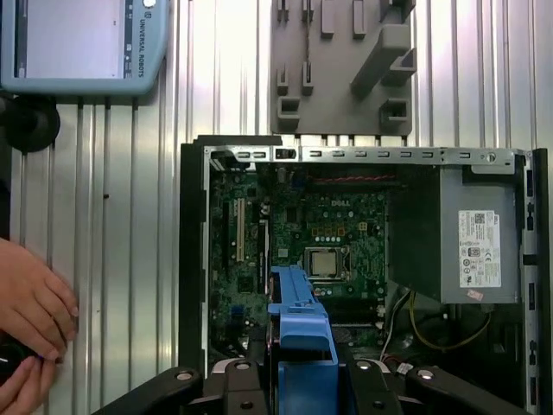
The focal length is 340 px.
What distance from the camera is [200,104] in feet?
1.658

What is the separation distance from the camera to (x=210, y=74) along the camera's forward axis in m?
0.508

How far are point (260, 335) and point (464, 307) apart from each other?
0.433m

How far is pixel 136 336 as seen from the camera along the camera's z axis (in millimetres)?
491

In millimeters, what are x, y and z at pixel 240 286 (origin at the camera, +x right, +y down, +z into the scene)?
(-48, 103, 478)

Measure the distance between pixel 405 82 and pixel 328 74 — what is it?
11.5 cm

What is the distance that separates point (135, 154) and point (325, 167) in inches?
12.13

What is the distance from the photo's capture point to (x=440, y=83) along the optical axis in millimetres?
513

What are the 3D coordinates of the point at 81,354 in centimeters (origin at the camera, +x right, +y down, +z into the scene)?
(-27.9, 20.5, 48.8)

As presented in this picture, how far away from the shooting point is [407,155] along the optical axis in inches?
13.09

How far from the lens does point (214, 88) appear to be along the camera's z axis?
507mm

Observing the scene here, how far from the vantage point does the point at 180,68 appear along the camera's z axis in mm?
508

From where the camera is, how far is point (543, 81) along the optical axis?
513mm

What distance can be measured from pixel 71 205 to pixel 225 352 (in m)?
0.308

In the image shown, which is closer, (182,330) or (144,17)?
(182,330)

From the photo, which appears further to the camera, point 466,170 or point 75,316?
point 75,316

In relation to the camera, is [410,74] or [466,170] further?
[410,74]

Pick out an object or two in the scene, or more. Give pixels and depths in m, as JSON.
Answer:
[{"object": "ribbed metal desk", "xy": [130, 217], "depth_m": 0.500}, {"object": "white sticker", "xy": [471, 251], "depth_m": 0.346}, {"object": "square silver processor socket", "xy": [327, 262], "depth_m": 0.480}, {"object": "green motherboard", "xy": [302, 225], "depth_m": 0.483}]
